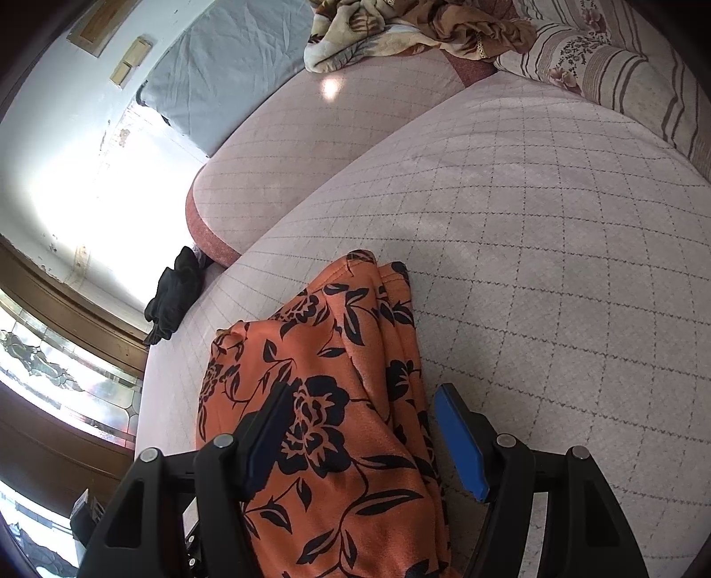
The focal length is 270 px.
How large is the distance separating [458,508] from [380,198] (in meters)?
0.33

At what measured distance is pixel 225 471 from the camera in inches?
2.39

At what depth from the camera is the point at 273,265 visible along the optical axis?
1.373 ft

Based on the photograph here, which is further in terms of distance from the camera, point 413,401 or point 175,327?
point 175,327

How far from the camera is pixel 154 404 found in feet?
1.81

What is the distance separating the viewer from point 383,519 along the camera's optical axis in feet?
0.34

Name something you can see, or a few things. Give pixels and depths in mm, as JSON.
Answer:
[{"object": "garment", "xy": [320, 355], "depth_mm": 177}]

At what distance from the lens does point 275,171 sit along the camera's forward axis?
0.48m

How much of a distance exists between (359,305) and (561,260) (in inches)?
5.82

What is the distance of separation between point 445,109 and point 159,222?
3.241ft

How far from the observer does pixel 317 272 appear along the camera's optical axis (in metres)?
0.33

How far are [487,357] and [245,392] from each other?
190 millimetres

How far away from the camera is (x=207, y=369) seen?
282mm

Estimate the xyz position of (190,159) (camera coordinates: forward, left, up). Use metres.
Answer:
(0.645, 0.531, 0.486)

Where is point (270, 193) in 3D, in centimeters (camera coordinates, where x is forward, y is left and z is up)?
(51.6, 18.5, 25.2)

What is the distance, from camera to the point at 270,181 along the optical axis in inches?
19.60

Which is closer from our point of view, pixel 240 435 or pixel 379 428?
pixel 240 435
